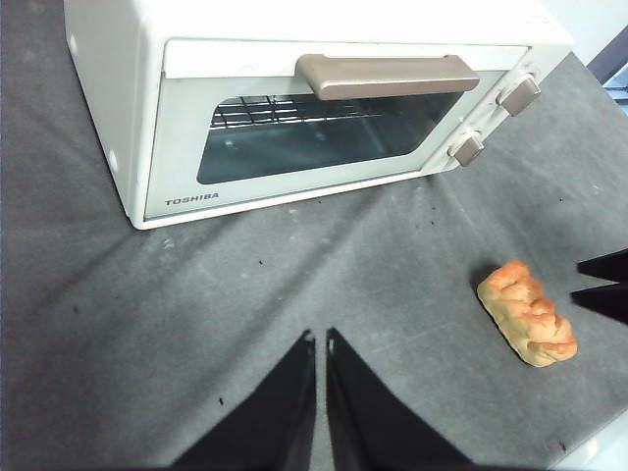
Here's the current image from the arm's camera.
Operator: Turn the image a quarter turn counterclockwise. Which of the beige handle at pixel 335,78 or the bread at pixel 540,334 would then be further left?
Robot: The beige handle
Operator: If the camera pans left, does the bread at pixel 540,334 leave the frame later or earlier than whatever is at the centre right now?
Robot: Earlier
Operator: Leave the leftmost of the two items and take the other. Which one gets taken, the bread at pixel 540,334 or the beige handle at pixel 335,78?
Robot: The bread
